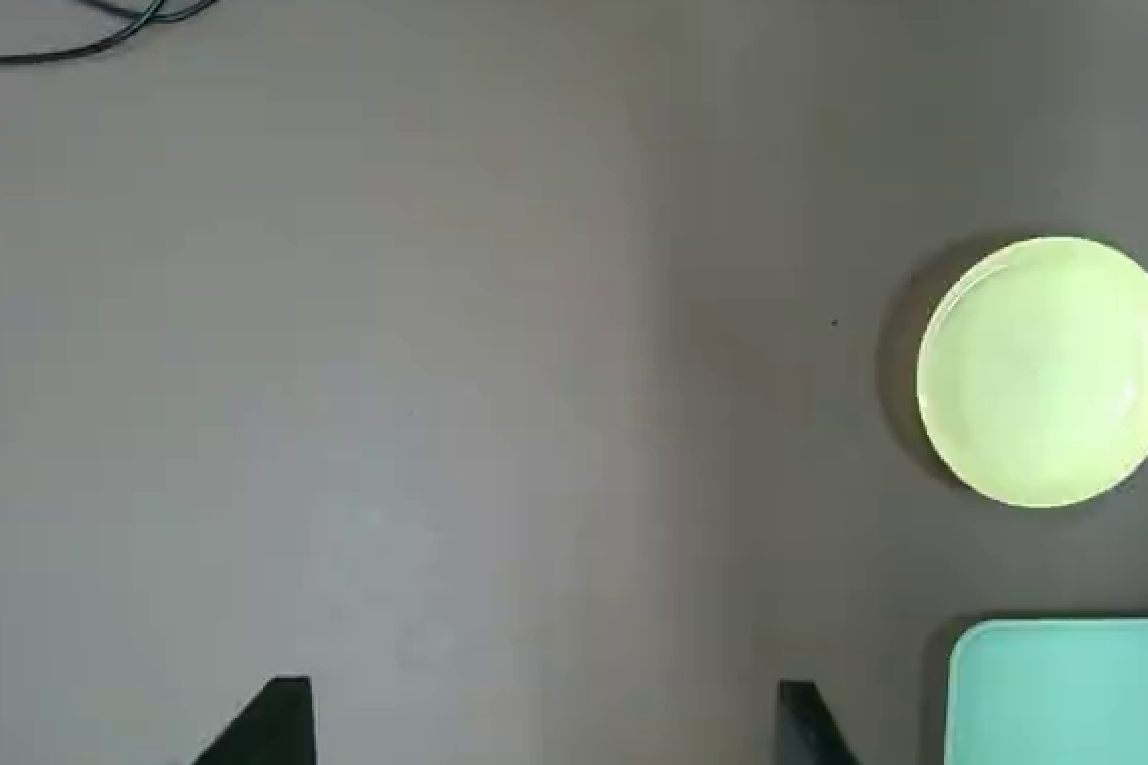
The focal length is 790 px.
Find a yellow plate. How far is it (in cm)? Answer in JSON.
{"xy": [1047, 375], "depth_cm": 55.1}
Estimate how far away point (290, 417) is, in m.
0.545
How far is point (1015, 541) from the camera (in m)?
0.567
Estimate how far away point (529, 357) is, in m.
0.544
